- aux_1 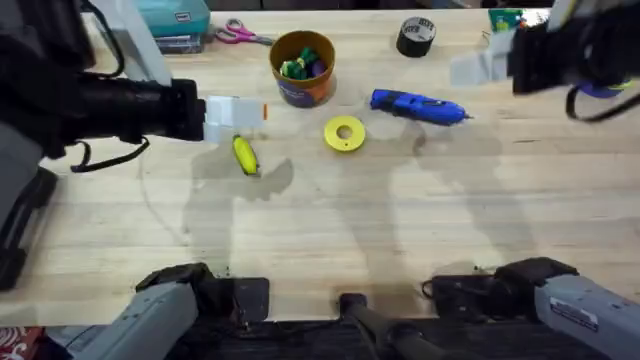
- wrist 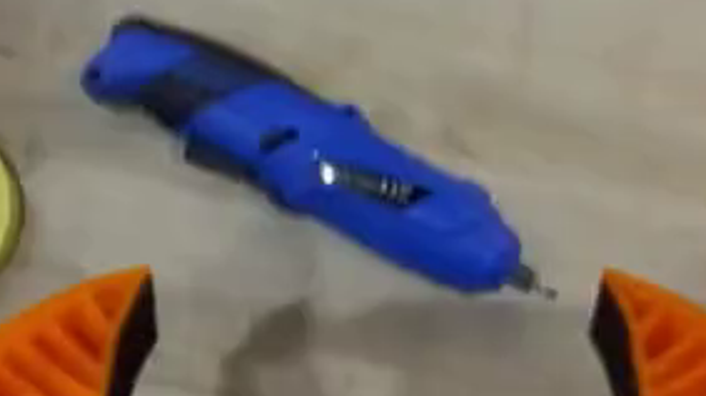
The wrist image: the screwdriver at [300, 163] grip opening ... 52 mm
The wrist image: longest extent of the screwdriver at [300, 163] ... 202 mm
